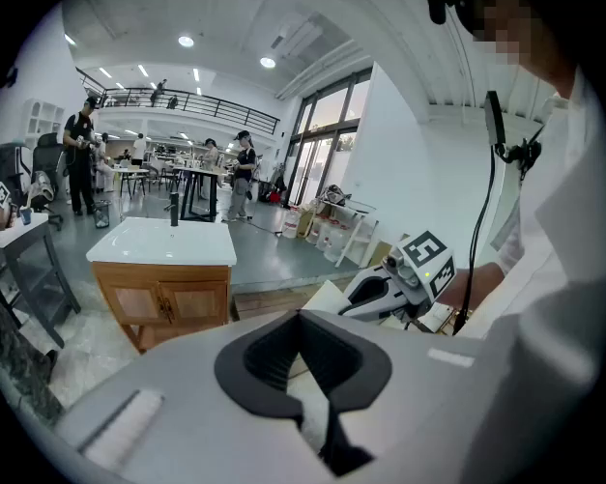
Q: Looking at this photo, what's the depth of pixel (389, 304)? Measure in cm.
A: It's roughly 18.5 centimeters from the lens.
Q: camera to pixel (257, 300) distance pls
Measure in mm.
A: Maybe 1088 millimeters.
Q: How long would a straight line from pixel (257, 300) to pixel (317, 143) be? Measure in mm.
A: About 4020 millimeters apart.
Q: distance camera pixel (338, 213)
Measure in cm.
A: Close to 222.7 centimeters.
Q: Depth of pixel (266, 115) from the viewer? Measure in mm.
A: It's about 4190 millimeters away.
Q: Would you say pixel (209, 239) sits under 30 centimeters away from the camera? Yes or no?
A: No.
